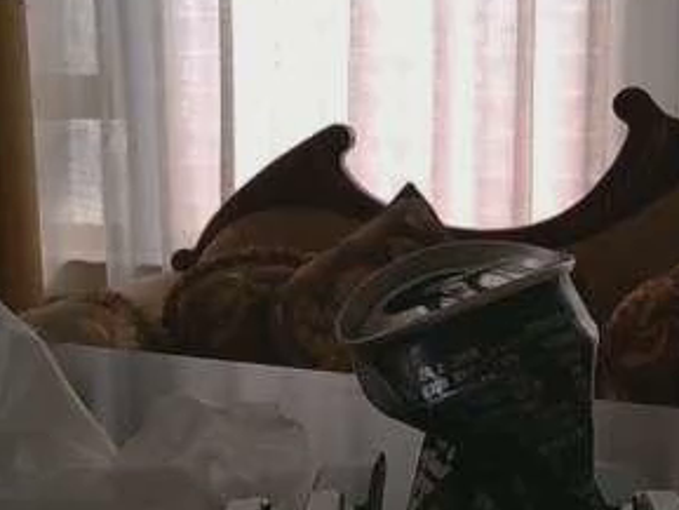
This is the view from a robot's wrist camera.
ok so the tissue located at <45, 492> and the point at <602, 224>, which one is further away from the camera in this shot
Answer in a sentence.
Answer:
As for the tissue located at <45, 492> and the point at <602, 224>, the farther away is the point at <602, 224>.
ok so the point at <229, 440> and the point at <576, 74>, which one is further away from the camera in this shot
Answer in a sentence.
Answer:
As for the point at <229, 440> and the point at <576, 74>, the farther away is the point at <576, 74>.
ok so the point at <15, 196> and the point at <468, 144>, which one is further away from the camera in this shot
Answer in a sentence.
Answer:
As for the point at <15, 196> and the point at <468, 144>, the farther away is the point at <15, 196>.
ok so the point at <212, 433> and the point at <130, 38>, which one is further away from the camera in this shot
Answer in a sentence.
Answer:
As for the point at <212, 433> and the point at <130, 38>, the farther away is the point at <130, 38>.
